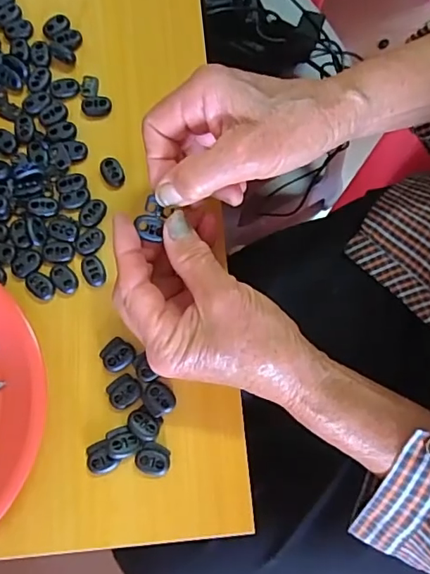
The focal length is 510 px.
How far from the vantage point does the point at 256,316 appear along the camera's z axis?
282 mm

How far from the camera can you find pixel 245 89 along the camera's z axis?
27.8 cm

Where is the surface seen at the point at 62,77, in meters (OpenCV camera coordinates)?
(-0.115, -0.158, 0.385)

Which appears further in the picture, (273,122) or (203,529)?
(203,529)

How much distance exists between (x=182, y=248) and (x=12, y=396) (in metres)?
0.148

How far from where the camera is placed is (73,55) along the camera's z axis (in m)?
0.381

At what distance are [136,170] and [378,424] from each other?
235 mm

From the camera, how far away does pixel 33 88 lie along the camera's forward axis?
37.9 cm

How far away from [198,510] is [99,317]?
14.0 centimetres

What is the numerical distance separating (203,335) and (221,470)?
107 mm

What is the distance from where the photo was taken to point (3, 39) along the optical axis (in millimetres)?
393

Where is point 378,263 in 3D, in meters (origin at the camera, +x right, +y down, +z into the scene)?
(0.133, -0.019, 0.414)

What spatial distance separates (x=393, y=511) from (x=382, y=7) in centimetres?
99.2

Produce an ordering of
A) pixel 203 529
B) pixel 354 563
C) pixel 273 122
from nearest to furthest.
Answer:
1. pixel 273 122
2. pixel 203 529
3. pixel 354 563

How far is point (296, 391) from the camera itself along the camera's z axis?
0.289 metres

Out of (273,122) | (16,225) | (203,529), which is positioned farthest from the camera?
(16,225)

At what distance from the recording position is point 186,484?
1.085 feet

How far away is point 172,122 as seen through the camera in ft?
0.955

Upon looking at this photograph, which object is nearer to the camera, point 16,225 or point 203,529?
point 203,529

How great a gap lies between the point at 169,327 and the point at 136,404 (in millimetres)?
78

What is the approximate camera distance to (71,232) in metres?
0.357

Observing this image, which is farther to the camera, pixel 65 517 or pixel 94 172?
pixel 94 172

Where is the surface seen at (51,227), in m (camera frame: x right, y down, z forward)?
(-0.114, -0.042, 0.357)
